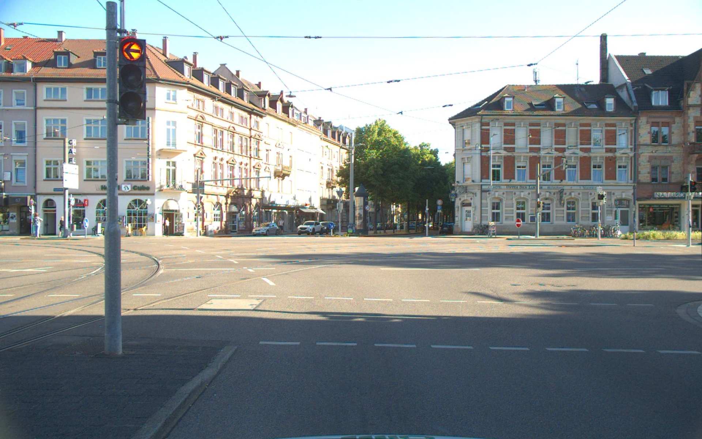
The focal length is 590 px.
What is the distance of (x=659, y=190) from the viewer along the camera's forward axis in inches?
2291

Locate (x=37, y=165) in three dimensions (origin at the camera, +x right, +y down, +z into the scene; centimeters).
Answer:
(-3074, -466, 5686)

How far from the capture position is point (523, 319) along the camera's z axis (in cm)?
892

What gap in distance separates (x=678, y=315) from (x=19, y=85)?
62.1 meters

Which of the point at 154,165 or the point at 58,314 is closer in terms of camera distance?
the point at 58,314

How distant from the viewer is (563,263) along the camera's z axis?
61.7 ft

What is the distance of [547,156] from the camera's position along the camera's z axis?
57967 millimetres

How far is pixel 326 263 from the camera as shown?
18.0 metres

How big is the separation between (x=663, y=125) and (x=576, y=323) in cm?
5765

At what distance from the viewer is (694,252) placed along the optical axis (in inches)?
969

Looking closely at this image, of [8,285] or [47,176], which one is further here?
[47,176]

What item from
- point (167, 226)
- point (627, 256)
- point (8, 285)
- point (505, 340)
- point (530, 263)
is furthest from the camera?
point (167, 226)

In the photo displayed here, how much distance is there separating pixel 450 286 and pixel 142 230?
4942cm

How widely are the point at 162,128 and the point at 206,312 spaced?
171 feet

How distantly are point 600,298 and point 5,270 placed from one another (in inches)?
571

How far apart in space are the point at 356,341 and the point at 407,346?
0.62 m

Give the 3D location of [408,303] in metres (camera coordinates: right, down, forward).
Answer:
(0.91, 1.45, 10.30)

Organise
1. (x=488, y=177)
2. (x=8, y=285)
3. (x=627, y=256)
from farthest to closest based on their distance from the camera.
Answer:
(x=488, y=177)
(x=627, y=256)
(x=8, y=285)

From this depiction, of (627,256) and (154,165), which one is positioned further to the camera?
(154,165)

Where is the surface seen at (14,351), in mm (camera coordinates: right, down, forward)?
(-3607, 1357, 6216)

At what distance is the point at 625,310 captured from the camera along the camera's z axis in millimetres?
10041

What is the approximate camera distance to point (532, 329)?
8159mm

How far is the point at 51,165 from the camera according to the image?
57.3 metres
